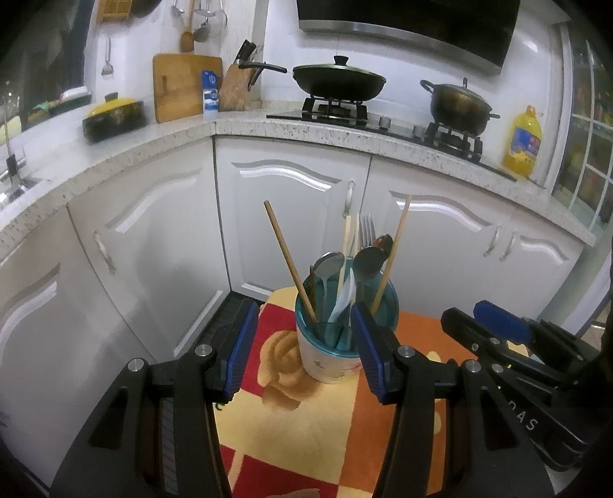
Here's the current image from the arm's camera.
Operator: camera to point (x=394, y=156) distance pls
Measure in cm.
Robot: 48.4
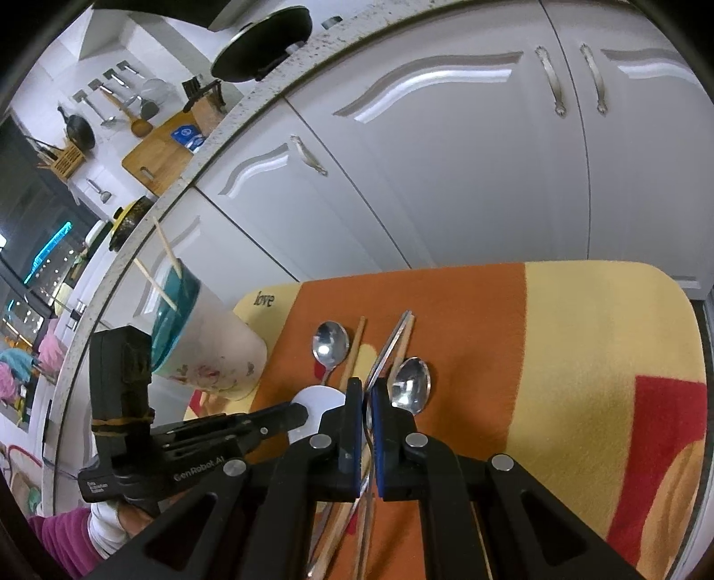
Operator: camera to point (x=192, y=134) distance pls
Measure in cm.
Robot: 75.6
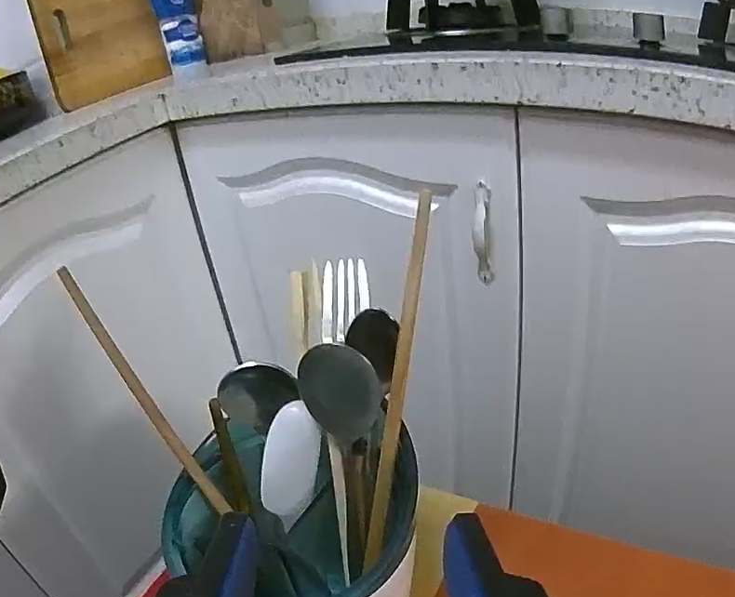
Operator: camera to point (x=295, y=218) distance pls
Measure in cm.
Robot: 69.8
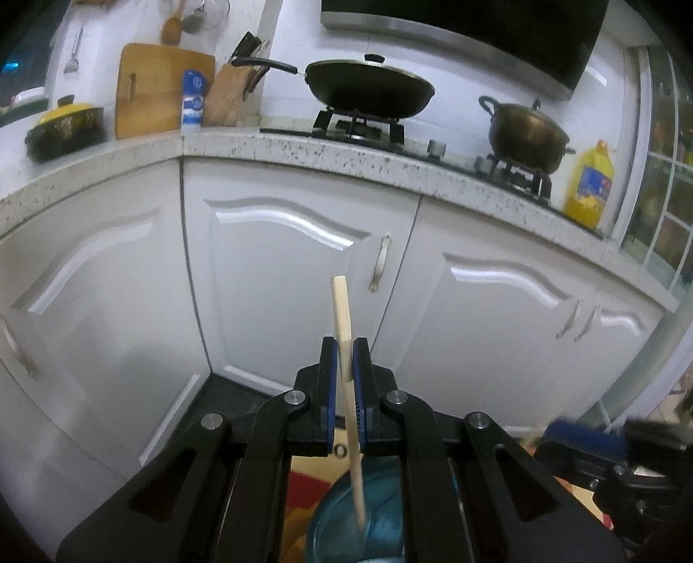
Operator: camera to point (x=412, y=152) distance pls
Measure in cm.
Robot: 44.9
